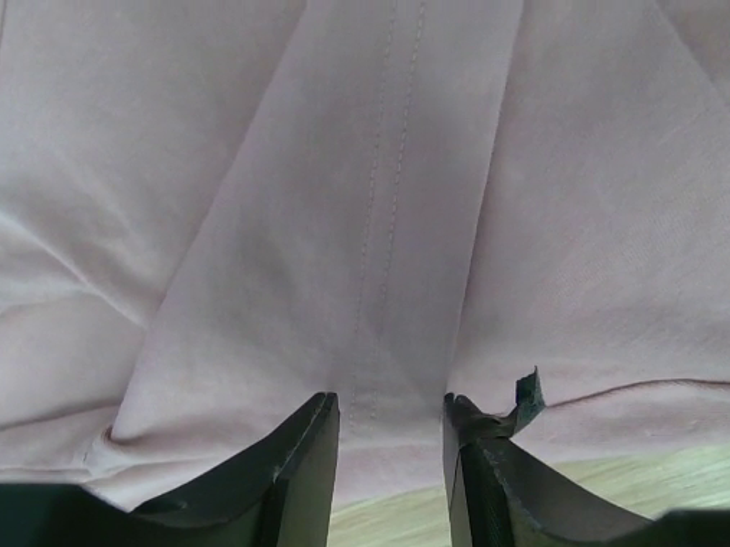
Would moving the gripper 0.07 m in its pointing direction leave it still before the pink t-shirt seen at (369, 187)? No
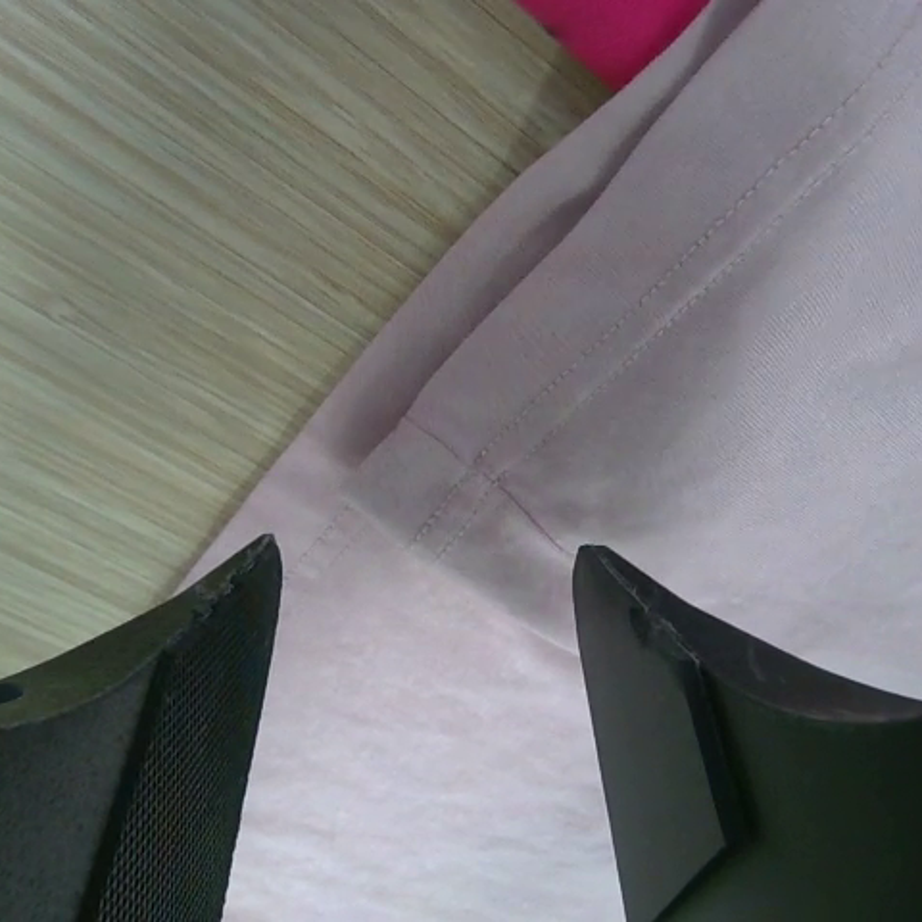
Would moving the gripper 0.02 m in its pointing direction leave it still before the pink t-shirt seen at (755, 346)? Yes
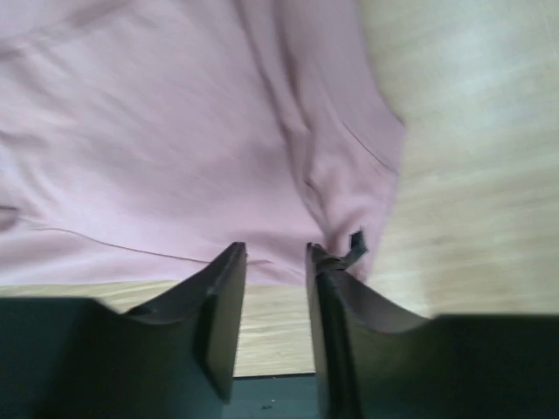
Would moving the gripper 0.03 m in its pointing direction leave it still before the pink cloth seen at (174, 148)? Yes
